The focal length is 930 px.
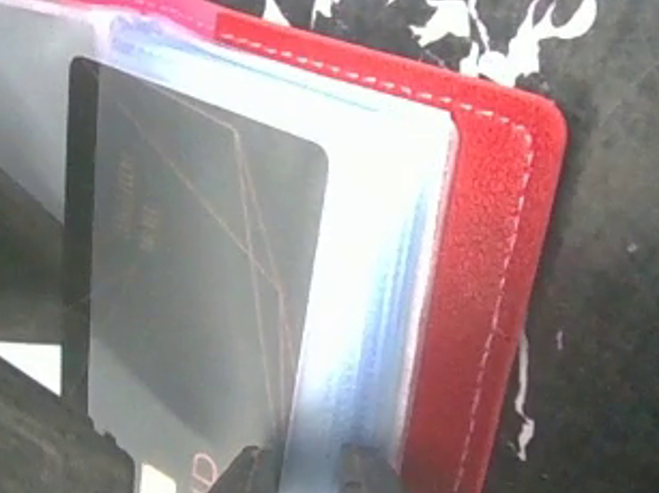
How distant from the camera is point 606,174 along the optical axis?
0.398 ft

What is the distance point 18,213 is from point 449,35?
8.0 cm

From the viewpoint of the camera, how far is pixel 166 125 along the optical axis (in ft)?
0.482

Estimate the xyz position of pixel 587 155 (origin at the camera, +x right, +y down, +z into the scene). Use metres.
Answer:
(0.033, -0.012, 0.123)

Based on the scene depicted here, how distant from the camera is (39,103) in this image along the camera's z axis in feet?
0.557

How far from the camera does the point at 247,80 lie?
0.138 m

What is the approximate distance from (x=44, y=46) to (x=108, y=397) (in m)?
0.064

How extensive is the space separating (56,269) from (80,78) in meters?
0.034

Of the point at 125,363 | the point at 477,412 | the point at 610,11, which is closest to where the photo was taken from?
the point at 610,11

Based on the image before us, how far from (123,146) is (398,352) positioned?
5.7 centimetres

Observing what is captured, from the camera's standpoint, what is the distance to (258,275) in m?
0.140

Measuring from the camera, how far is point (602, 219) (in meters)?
0.123

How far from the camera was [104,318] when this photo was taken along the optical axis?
16.7 centimetres

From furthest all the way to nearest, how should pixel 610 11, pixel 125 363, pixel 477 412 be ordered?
pixel 125 363 > pixel 477 412 > pixel 610 11

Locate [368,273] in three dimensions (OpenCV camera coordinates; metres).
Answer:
(0.005, 0.004, 0.132)

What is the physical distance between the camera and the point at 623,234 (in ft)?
0.398

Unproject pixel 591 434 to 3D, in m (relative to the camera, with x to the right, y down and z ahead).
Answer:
(0.037, 0.026, 0.129)

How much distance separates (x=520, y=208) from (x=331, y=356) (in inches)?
1.37

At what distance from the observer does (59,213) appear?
17.3cm

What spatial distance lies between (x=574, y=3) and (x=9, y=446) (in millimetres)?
94

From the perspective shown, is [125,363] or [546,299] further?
[125,363]

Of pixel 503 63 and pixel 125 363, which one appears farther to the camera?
pixel 125 363
